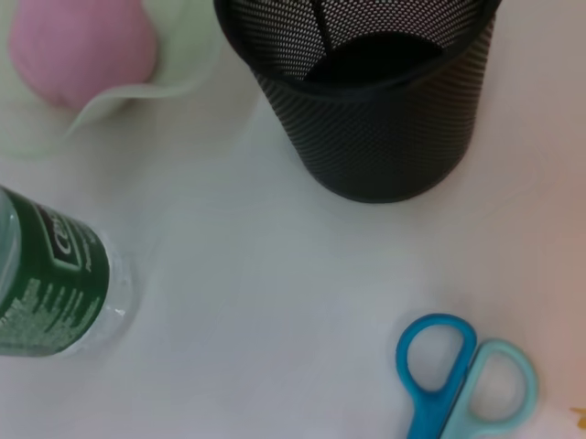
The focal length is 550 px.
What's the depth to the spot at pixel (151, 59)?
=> The camera is 10.6 in from the spot at pixel (151, 59).
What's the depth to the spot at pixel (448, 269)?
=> The camera is 8.9 in from the spot at pixel (448, 269).
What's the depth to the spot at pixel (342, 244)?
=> The camera is 9.4 in from the spot at pixel (342, 244).
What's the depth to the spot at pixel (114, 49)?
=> The camera is 9.7 in from the spot at pixel (114, 49).
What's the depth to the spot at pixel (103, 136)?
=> The camera is 11.1 in from the spot at pixel (103, 136).
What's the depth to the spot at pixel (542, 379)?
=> The camera is 8.2 in from the spot at pixel (542, 379).
